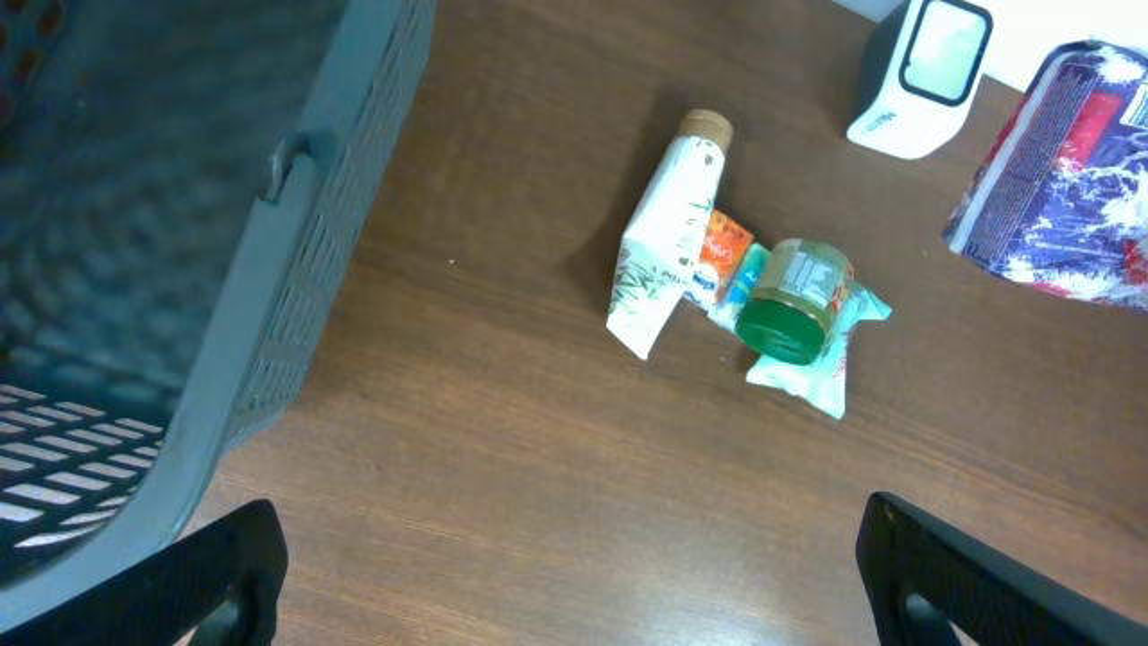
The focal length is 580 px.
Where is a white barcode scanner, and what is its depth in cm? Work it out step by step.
Pixel: (926, 45)
Edge pixels: (861, 63), (975, 89)
Apparent size = sqrt((975 - 861)^2 + (89 - 63)^2) = 117 px
Actual size: about 10.2 cm
Depth = focal length * actual size / apparent size = 580 * 10.2 / 117 = 50.6 cm
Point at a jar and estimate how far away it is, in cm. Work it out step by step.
Pixel: (799, 296)
Edge pixels: (770, 354), (825, 244)
Apparent size = sqrt((825 - 770)^2 + (354 - 244)^2) = 123 px
Actual size: about 9.4 cm
Depth = focal length * actual size / apparent size = 580 * 9.4 / 123 = 44.3 cm
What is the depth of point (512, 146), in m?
0.494
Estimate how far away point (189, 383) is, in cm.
18.3
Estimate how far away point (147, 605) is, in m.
0.067
